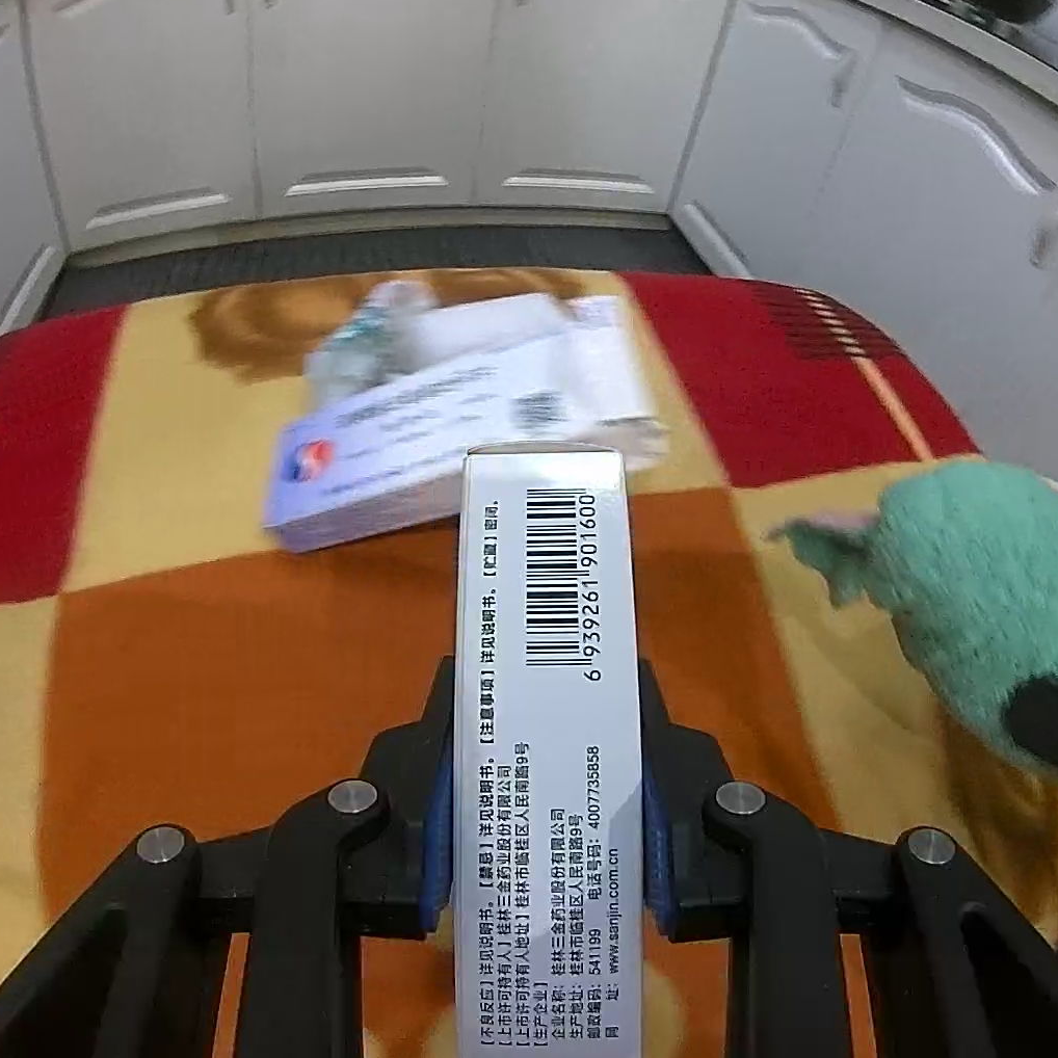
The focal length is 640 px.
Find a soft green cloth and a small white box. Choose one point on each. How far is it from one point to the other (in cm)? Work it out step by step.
Soft green cloth: pixel (994, 581), depth ≈ 10.9 cm
Small white box: pixel (549, 867), depth ≈ 8.2 cm
Difference across the image ≈ 10.0 cm
Depth difference = 10.9 - 8.2 = 2.7 cm
Total distance = √(difference across the image² + depth difference²) = √(10.0² + 2.7²) = 10.4 cm
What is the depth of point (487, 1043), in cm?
7.0
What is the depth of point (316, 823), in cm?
7.2
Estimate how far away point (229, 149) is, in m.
0.981
